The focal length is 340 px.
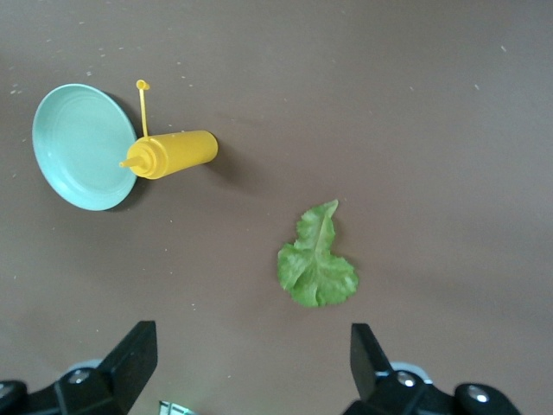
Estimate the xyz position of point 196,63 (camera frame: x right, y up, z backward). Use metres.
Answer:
(-0.116, 0.204, -0.468)

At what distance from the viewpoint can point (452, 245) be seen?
1.462ft

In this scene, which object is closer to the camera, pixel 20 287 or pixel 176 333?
pixel 176 333

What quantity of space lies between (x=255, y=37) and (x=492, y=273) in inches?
17.49

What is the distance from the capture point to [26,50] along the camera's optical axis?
1.746 feet

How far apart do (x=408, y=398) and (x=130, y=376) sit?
0.318ft

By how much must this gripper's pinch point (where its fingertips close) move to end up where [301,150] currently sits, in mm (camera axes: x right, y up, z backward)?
(42, 140, -300)

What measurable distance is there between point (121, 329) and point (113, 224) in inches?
8.57

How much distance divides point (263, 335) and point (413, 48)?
47.6 centimetres

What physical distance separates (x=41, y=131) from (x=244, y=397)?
0.579 m

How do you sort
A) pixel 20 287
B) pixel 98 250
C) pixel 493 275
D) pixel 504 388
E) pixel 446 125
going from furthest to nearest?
pixel 20 287 > pixel 98 250 > pixel 504 388 > pixel 493 275 > pixel 446 125

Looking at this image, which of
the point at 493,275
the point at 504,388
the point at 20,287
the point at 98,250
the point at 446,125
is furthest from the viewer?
the point at 20,287

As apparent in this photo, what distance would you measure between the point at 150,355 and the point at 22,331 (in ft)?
2.594

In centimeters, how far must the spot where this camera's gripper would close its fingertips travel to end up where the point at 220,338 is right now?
46.6

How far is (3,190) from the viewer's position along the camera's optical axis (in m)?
0.627

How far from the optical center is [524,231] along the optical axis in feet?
1.373

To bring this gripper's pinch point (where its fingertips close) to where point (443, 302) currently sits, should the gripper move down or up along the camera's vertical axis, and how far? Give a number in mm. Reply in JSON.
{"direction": "down", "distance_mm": 72}

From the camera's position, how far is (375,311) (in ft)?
1.640

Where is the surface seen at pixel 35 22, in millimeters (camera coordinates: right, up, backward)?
(-377, 288, -515)

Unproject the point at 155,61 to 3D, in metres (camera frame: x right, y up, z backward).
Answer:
(-0.178, 0.214, -0.482)

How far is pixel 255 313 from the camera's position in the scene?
1.823 ft

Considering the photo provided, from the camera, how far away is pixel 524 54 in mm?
371

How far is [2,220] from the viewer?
0.648 meters

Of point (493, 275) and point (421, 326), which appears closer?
point (493, 275)

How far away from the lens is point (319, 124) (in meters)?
0.448

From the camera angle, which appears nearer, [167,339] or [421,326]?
[421,326]

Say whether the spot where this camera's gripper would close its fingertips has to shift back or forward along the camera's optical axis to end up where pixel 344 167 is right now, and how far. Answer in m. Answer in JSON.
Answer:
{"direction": "forward", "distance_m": 0.291}
